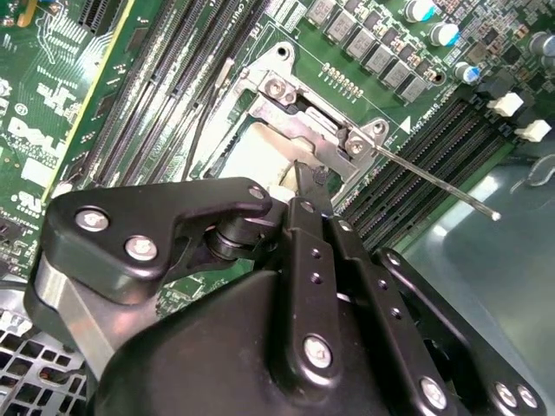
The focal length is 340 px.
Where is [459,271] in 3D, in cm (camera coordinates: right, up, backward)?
(8.8, -3.2, -16.4)

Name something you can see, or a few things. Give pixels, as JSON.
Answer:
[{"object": "thin locking lever", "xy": [434, 182]}]

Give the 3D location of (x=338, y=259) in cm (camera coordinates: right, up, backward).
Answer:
(1.9, -1.7, -10.7)

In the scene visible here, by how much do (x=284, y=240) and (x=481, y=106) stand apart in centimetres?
10.8

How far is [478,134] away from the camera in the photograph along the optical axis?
6.32 inches

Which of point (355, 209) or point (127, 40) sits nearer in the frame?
point (127, 40)

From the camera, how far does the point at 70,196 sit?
0.243 feet

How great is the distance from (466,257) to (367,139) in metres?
0.075

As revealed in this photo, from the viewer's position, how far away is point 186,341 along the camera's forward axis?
0.061m

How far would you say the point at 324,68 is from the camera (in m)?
0.147

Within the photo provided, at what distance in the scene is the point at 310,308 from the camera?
73 millimetres

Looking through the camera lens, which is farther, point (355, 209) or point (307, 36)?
point (355, 209)

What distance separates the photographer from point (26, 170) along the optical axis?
168 mm

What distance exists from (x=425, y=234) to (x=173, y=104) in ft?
0.485

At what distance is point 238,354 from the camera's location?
64 mm

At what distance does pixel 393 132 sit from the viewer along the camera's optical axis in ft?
0.533

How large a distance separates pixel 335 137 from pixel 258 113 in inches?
1.41

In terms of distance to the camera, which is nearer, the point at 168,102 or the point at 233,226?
the point at 233,226
